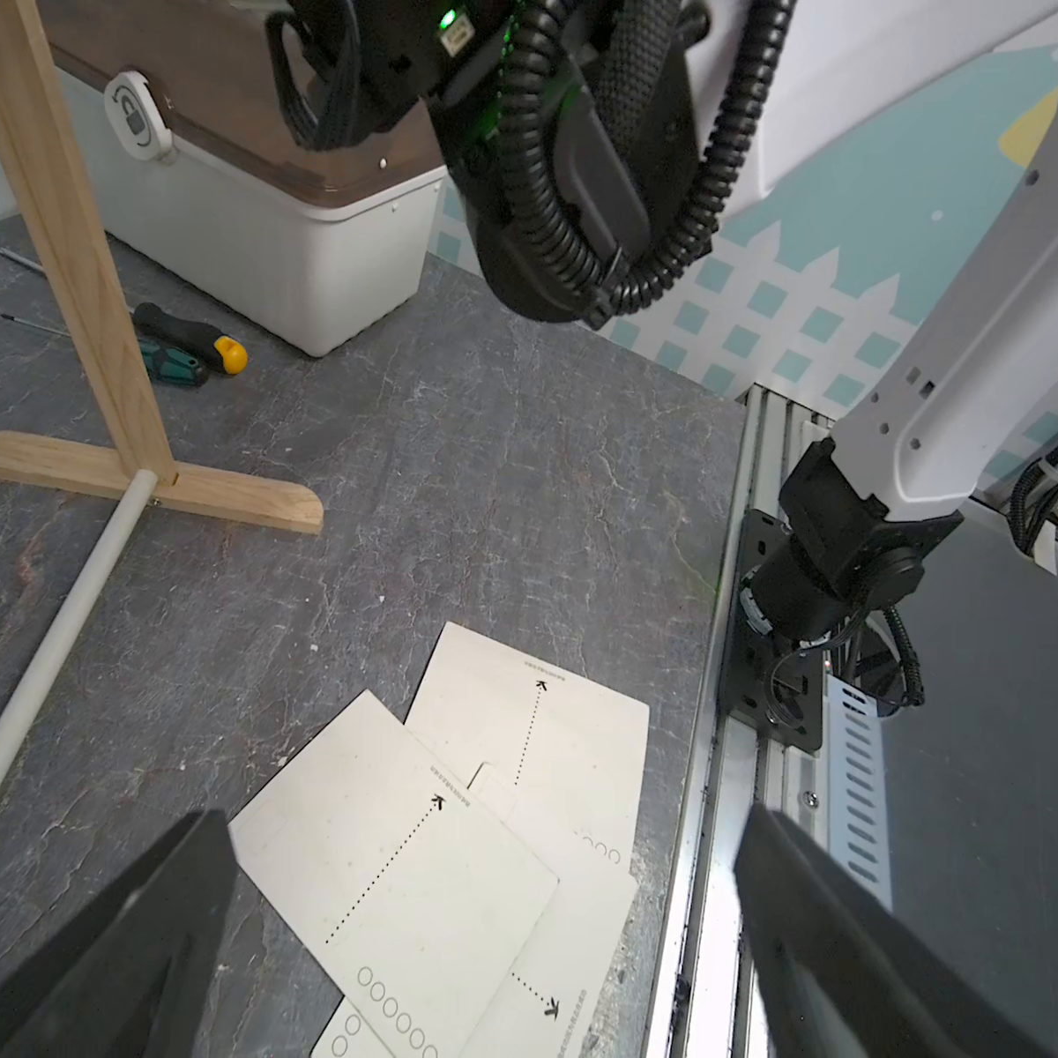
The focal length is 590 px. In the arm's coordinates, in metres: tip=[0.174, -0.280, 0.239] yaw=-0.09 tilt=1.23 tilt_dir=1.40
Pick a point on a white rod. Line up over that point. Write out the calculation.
White rod: at (7, 743)
Spot straight below the gripper: (360, 1010)
Offset right in the image ≈ -0.173 m
Offset up in the image ≈ 0.084 m
Image right, in the arm's axes = (cos(yaw), sin(yaw)) = (cos(-0.09), sin(-0.09)) = (0.996, -0.090)
Image up, in the arm's axes = (-sin(yaw), cos(yaw)) = (0.090, 0.996)
Move = offset right · image right + offset up · image up = -0.173 · (0.996, -0.090) + 0.084 · (0.090, 0.996) = (-0.165, 0.099) m
Target = tip + move = (0.174, -0.280) + (-0.165, 0.099) = (0.009, -0.181) m
Length of the move = √((-0.165)² + 0.099²) = 0.192 m
Lined up before moving (within 0.02 m)? 0.192 ≥ 0.02, so no
